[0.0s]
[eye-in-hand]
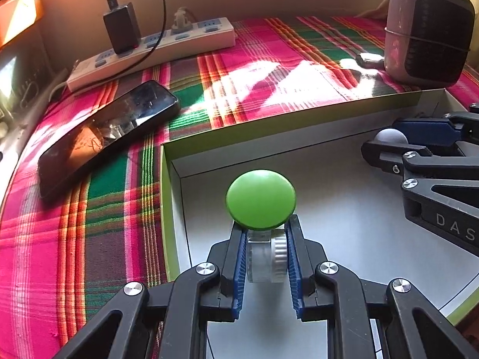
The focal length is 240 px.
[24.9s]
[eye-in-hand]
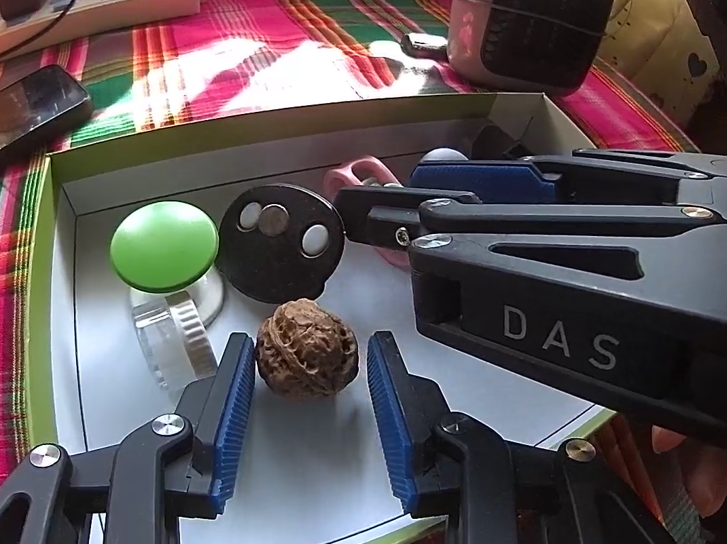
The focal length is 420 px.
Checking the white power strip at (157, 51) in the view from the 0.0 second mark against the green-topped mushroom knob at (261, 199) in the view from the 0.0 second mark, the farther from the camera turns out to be the white power strip.
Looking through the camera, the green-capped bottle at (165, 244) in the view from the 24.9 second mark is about 117 mm away.
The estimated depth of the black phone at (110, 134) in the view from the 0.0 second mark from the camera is 175 mm.
